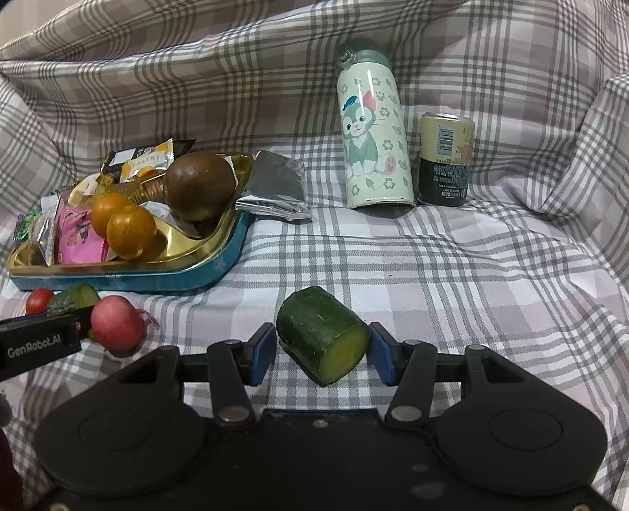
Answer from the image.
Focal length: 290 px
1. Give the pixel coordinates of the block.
I don't see the block anywhere in the frame.
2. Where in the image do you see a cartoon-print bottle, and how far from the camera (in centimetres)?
(x=374, y=133), 25 centimeters
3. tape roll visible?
No
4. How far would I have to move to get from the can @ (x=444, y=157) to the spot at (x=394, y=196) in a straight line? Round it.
About 7 centimeters
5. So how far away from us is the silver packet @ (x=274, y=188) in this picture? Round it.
About 26 centimeters
